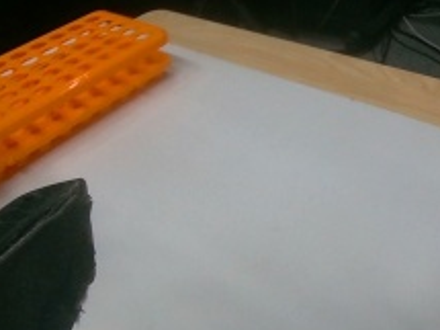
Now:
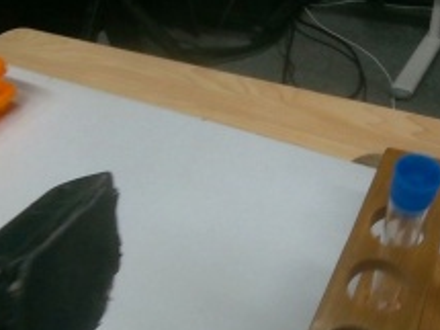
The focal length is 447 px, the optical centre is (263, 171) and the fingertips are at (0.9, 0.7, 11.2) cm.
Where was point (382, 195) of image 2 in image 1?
out of view
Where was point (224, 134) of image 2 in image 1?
[375, 114]
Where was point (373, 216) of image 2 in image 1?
out of view
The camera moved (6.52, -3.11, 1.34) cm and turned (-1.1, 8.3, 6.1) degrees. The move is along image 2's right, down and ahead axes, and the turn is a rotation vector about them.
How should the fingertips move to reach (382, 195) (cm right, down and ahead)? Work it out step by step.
Match in image 1: out of view, so can't triangulate
Depth ≈ 19.4 cm
Right of the camera = (x - centre x) × depth / focal length = (382 - 263) × 19.4 / 447 = 5.2 cm
Down from the camera = (y - centre y) × depth / focal length = (195 - 171) × 19.4 / 447 = 1.0 cm
From the fingertips = (right, down, depth) - fingertips = (5.2, 1.0, 19.4) - (0.9, 0.7, 11.2) = (4.3, 0.3, 8.2) cm
Would closing now pinch that exact spot? no
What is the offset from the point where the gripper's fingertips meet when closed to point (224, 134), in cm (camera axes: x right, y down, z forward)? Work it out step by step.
Match in image 1: (375, 114)
Lens distortion: small
With the camera's turn undone = (375, 114) rotated by (1.1, -8.3, -6.1) degrees = (302, 99)
Disparity in x = 302 - 224 = 78 px
Pixels from centre = 302 - 263 = 39 px
Depth = (focal length × move right - pixels from centre × move ahead) / disparity = (447 × 6.52 - 39 × 1.34) / 78 = (2914.44 - 52.26) / 78 = 2862.18 / 78 = 36.7 cm
Right of the camera = (x - centre x) × depth / focal length = (224 - 263) × 36.7 / 447 = -3.2 cm
Down from the camera = (y - centre y) × depth / focal length = (134 - 171) × 36.7 / 447 = -3.0 cm
From the fingertips = (right, down, depth) - fingertips = (-3.2, -3.0, 36.7) - (0.9, 0.7, 11.2) = (-4.1, -3.7, 25.5) cm
Would closing now pinch that exact spot? no
